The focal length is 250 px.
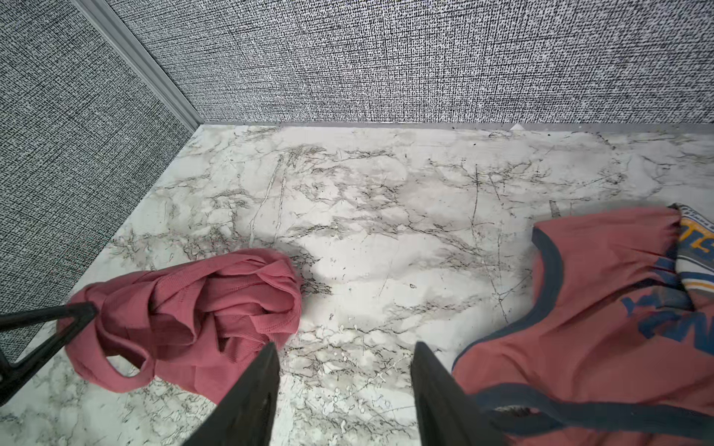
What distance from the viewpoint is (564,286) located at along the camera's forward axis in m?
0.245

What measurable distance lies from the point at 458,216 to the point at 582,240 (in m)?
0.134

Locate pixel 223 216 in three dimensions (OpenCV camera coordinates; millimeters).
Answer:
(-244, 3, 495)

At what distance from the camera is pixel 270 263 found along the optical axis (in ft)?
1.096

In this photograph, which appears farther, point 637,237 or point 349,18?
point 349,18

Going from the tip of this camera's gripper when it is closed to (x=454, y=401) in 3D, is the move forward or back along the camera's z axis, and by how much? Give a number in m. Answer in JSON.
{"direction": "back", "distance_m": 0.030}

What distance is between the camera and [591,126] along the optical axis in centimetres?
38.2

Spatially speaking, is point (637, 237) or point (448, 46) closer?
point (637, 237)

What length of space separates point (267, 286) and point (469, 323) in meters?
0.250

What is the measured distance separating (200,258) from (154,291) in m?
0.185

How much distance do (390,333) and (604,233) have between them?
0.806ft

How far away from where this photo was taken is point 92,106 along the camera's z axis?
1.817ft

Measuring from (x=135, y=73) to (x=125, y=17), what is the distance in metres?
0.112

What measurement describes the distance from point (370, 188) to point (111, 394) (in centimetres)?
48.9

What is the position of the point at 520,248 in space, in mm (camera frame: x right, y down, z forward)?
(220, 40, 316)

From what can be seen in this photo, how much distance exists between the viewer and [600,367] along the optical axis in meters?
0.202

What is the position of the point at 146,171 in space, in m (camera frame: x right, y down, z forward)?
(-0.535, -0.108, 0.666)

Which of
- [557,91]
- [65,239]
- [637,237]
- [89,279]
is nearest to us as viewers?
[637,237]

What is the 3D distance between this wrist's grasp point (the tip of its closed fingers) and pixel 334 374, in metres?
0.247

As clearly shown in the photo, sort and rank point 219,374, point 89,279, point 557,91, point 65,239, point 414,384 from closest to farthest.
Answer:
point 414,384 < point 219,374 < point 557,91 < point 89,279 < point 65,239

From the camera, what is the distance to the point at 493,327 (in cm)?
28.3

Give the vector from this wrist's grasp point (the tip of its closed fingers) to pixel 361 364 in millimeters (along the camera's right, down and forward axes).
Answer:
(18, 119, 206)

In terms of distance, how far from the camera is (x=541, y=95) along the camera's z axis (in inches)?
15.52

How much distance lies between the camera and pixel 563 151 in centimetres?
36.6

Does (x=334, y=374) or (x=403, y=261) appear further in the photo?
(x=403, y=261)

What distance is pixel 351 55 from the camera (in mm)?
454

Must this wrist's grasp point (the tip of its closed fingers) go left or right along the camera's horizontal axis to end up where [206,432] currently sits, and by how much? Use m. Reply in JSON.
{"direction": "left", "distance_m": 0.031}
